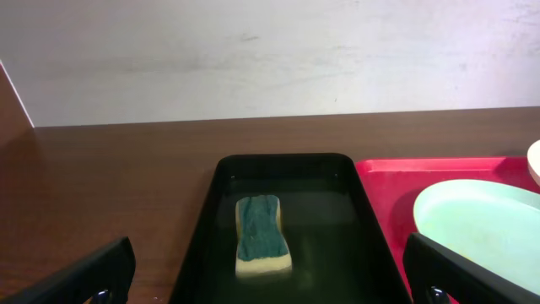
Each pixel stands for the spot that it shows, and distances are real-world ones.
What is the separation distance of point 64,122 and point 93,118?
0.238ft

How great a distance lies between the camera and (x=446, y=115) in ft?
1.96

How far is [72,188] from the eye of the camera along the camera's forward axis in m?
0.42

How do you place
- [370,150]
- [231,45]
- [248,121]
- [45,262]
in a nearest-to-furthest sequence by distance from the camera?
[45,262], [370,150], [231,45], [248,121]

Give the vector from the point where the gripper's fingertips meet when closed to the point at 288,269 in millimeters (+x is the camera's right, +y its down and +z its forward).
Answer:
(19, 83, 176)

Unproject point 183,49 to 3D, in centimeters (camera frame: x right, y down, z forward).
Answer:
(-17.8, -21.1, 55.6)

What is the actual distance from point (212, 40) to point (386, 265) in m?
0.50

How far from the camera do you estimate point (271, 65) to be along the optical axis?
22.52 inches

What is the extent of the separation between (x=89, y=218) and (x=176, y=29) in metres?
0.38

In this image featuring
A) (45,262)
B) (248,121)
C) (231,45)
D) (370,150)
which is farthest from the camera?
(248,121)

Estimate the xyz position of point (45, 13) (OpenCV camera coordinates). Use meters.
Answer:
(-0.436, -0.271, 0.526)

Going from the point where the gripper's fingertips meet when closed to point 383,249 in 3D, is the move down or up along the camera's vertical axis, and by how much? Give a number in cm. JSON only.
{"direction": "down", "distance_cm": 5.8}

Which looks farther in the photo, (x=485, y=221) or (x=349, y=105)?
(x=349, y=105)

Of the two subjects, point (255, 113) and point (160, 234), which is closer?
point (160, 234)

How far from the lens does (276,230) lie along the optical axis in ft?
0.96

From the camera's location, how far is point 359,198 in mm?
333

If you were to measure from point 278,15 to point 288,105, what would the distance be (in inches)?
7.28

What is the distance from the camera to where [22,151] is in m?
0.54

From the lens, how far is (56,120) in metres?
0.64

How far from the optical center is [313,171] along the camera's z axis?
1.322ft

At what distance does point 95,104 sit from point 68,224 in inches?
14.16

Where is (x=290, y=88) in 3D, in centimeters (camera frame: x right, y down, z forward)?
(4.3, -14.0, 59.7)

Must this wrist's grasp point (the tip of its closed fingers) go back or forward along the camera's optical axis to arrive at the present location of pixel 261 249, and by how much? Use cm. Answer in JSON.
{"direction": "forward", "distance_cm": 17.0}

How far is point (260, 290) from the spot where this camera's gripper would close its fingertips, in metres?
0.19

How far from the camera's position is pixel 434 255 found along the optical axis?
0.08 meters

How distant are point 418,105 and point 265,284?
54.4cm
